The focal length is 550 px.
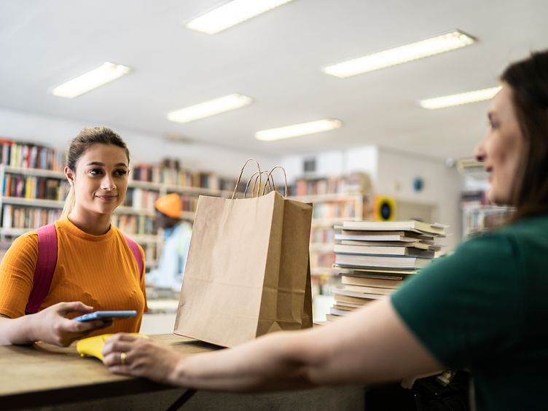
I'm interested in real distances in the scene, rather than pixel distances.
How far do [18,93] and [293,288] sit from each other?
624 centimetres

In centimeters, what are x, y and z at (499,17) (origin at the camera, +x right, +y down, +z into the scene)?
(158, -132, 384)

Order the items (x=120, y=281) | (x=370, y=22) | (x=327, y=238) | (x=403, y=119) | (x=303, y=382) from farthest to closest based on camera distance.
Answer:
(x=327, y=238) > (x=403, y=119) > (x=370, y=22) > (x=120, y=281) > (x=303, y=382)

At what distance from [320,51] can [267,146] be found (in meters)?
4.53

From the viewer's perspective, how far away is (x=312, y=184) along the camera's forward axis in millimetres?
9414

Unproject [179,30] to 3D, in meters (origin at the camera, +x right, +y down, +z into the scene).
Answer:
(-0.74, -1.38, 4.32)

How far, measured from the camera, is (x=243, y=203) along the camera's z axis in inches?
50.9

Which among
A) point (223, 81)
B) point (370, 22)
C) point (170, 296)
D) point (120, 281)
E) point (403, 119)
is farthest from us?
point (403, 119)

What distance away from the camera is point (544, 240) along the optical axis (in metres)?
0.67

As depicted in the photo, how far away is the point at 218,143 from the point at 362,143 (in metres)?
2.37

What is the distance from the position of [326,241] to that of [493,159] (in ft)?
27.2

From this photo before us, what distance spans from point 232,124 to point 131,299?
242 inches

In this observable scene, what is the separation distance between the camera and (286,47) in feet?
15.0

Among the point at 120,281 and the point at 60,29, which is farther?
the point at 60,29

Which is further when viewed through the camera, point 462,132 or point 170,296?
point 462,132

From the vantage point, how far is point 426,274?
0.69 m

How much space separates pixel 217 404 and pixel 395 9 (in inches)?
122

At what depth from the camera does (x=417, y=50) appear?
452 cm

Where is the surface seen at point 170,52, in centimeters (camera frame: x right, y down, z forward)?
(-91, -135, 482)

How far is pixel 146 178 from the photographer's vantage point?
8352mm

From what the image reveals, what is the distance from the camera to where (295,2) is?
370cm

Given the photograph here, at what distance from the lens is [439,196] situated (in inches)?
386

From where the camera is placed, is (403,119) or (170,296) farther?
(403,119)
